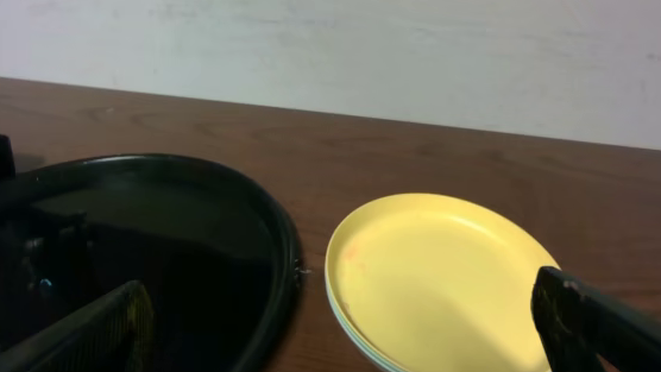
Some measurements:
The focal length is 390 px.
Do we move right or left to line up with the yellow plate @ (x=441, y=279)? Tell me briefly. Relative to the gripper, the yellow plate @ (x=441, y=279) is on the right.
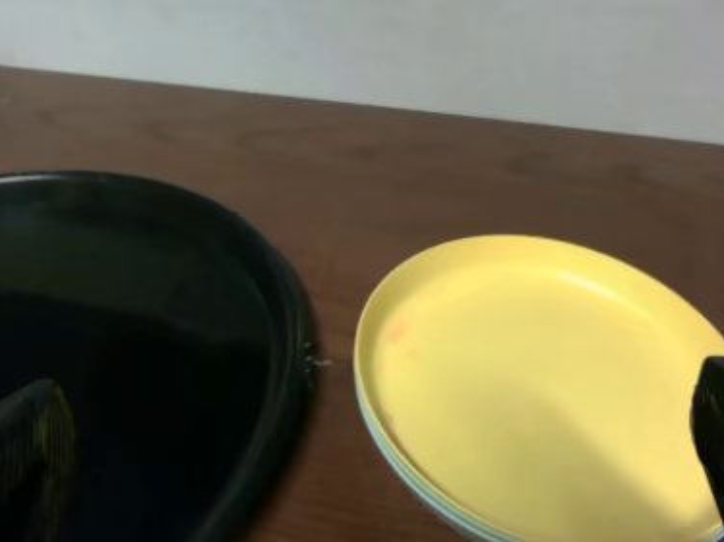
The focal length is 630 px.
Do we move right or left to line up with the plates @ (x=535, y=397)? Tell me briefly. Relative to the gripper, the plates @ (x=535, y=397) is on the right.
